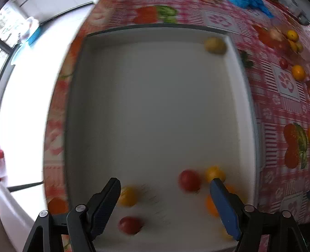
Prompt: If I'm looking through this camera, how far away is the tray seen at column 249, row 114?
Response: Somewhere near 13.9 centimetres.

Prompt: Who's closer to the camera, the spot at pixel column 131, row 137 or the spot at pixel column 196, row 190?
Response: That would be the spot at pixel column 196, row 190.

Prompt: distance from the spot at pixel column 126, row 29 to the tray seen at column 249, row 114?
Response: Around 21.3 centimetres.

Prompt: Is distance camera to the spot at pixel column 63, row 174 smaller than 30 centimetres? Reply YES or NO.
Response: YES

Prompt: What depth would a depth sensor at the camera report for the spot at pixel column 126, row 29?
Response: It's roughly 18.3 centimetres from the lens.

